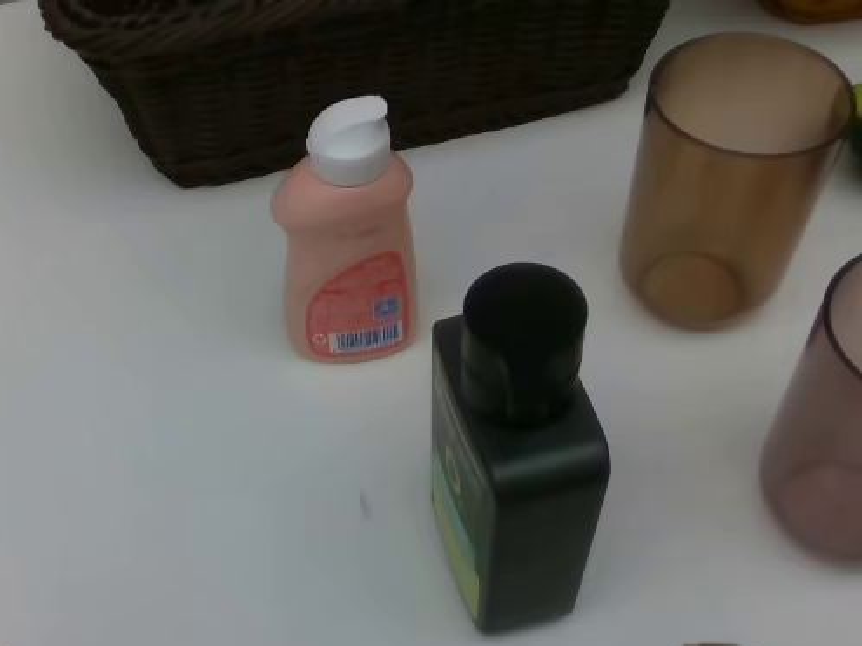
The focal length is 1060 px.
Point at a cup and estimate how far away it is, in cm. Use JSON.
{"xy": [747, 112], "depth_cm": 41.1}
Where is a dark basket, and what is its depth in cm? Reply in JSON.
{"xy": [222, 86], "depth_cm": 46.6}
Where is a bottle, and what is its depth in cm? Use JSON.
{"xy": [519, 443], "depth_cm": 28.9}
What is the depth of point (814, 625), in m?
0.372
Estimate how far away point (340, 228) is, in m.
0.390
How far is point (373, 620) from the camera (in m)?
0.385
